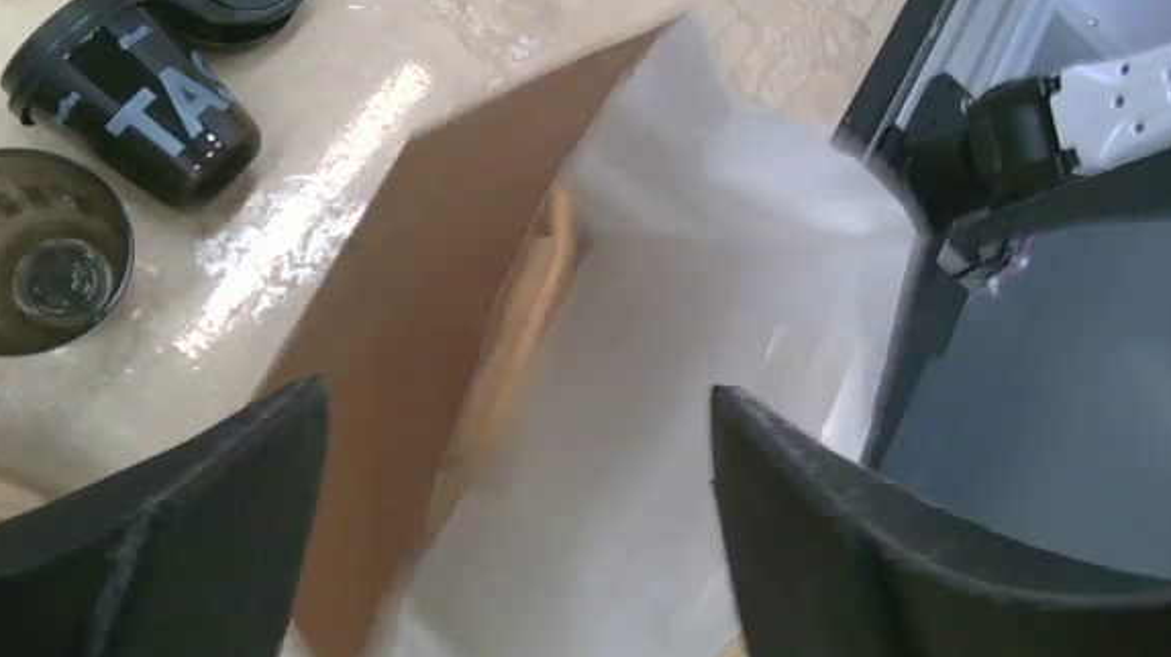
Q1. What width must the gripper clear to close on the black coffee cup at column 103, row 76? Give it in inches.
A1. 2.7 inches

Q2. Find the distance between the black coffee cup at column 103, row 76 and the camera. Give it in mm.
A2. 367 millimeters

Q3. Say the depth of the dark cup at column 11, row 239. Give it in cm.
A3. 39.8 centimeters

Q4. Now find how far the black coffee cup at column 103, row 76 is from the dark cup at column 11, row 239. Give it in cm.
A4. 10.4 centimeters

